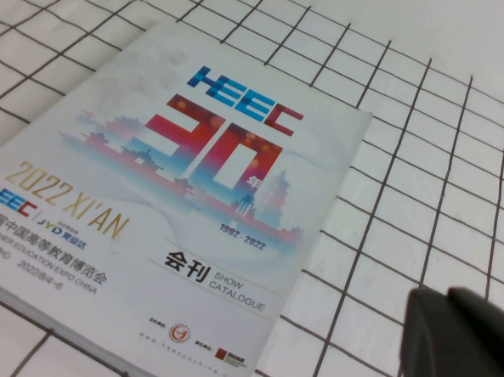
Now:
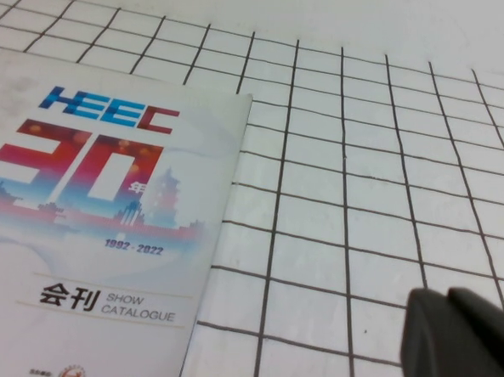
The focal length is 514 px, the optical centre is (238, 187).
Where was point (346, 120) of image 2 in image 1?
[455, 156]
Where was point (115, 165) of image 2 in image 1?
[239, 156]
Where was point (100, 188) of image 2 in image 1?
[224, 174]
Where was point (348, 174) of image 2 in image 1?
[441, 213]
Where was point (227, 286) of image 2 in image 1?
[309, 290]
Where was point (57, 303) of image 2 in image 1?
[177, 268]
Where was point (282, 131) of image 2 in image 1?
[391, 154]
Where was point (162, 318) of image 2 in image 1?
[254, 306]
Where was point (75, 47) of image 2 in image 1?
[224, 24]
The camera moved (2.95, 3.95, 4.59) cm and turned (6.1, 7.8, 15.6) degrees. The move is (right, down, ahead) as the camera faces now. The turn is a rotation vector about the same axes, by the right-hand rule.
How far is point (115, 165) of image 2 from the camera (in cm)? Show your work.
In image 1: (239, 156)
Lens distortion: small
With the camera's turn undone = (239, 156) rotated by (-6.1, -7.8, -15.6) degrees = (168, 221)
Disparity in y = 221 - 165 = 56 px
Pixels from centre = 221 - 187 = 34 px
Depth = (focal length * move down - pixels from centre * move ahead) / disparity = (514 * 3.95 - 34 * 4.59) / 56 = (2030.3 - 156.06) / 56 = 1874.24 / 56 = 33.5 cm
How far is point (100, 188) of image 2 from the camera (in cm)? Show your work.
In image 1: (224, 174)
Lens distortion: small
With the camera's turn undone = (224, 174) rotated by (-6.1, -7.8, -15.6) degrees = (158, 242)
Disparity in x = 158 - 100 = 58 px
Pixels from centre = 158 - 238 = -80 px
Depth = (focal length * move right - pixels from centre * move ahead) / disparity = (514 * 2.95 - (-80) * 4.59) / 58 = (1516.3 - (-367.2)) / 58 = 1883.5 / 58 = 32.5 cm
